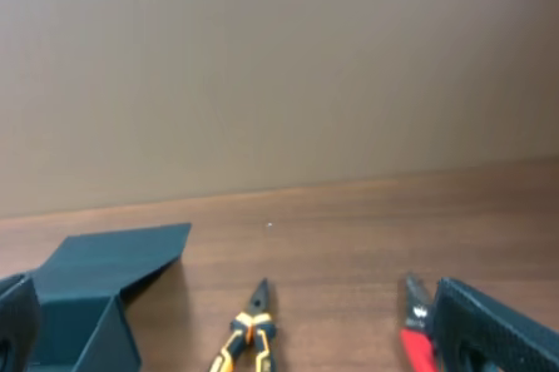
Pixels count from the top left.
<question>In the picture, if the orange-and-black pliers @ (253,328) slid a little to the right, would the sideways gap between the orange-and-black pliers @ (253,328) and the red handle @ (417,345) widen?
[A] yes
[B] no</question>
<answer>B</answer>
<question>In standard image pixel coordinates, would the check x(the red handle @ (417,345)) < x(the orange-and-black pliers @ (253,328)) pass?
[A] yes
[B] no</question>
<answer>B</answer>
